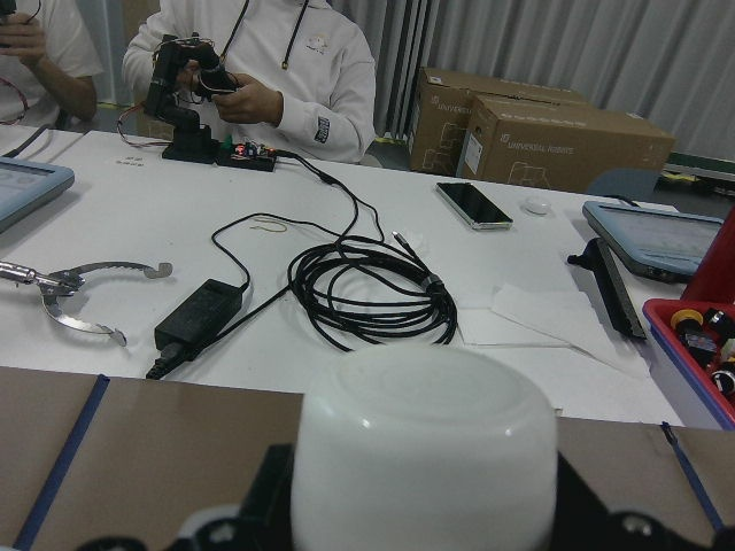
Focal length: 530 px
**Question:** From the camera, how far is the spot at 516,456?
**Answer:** roughly 108 mm

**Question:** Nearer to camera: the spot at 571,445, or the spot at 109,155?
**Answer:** the spot at 571,445

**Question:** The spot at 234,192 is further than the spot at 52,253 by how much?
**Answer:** roughly 211 mm

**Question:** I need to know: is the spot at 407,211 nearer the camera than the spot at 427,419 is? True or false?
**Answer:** false

